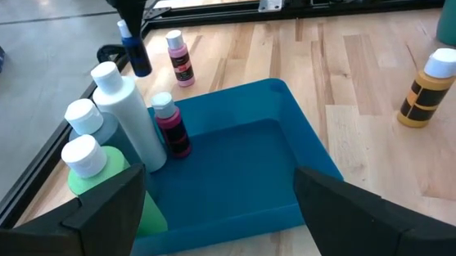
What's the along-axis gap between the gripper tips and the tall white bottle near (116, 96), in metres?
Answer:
Roughly 0.179 metres ahead of the tips.
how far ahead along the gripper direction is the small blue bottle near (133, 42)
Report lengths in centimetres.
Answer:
Estimated 36.0 centimetres.
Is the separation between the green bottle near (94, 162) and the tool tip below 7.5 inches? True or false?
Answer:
True
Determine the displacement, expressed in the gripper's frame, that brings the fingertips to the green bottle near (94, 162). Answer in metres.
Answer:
It's 0.088 metres left, 0.037 metres down and 0.084 metres forward.
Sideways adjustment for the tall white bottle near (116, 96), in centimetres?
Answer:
Maybe 9.5 centimetres left.
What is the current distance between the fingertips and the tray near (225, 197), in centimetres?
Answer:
The gap is 23.1 centimetres.
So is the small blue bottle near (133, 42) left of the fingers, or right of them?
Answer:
Hmm, left.
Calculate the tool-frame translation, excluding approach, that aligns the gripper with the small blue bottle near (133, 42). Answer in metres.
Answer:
You'd move 0.115 metres left and 0.042 metres up.
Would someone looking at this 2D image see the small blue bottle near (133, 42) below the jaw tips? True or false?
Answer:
False.
